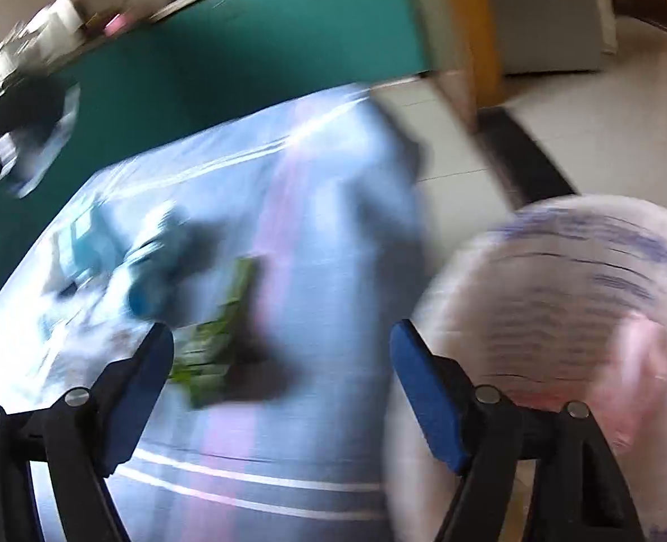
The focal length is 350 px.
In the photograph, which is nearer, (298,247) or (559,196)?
(298,247)

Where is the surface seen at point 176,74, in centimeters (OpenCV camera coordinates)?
(-80.8, -103.1, 147.0)

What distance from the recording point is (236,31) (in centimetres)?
133.4

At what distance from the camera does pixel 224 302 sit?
0.209 m

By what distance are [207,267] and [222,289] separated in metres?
0.029

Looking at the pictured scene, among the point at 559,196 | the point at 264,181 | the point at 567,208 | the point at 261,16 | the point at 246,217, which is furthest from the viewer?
the point at 261,16

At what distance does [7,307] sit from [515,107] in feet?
5.399

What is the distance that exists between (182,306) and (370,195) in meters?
0.152

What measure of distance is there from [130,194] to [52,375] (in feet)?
0.961

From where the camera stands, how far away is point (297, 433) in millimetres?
147

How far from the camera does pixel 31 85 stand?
3.83 inches

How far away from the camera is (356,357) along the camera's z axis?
167mm

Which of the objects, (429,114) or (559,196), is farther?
(429,114)

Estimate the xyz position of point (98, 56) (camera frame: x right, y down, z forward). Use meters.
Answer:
(-0.904, -0.833, 0.925)

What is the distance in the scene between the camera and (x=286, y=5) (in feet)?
4.094

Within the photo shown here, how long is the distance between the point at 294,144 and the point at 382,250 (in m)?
0.172

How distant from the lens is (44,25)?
0.669 metres

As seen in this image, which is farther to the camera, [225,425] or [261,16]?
[261,16]

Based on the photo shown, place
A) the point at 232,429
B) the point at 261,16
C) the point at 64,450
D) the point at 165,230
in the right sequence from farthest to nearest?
the point at 261,16
the point at 165,230
the point at 232,429
the point at 64,450

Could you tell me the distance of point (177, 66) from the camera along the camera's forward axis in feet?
4.726

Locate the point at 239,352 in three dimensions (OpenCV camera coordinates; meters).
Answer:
(-0.051, 0.046, 0.186)

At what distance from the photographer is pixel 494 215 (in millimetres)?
871

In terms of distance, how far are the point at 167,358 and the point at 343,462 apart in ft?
0.284
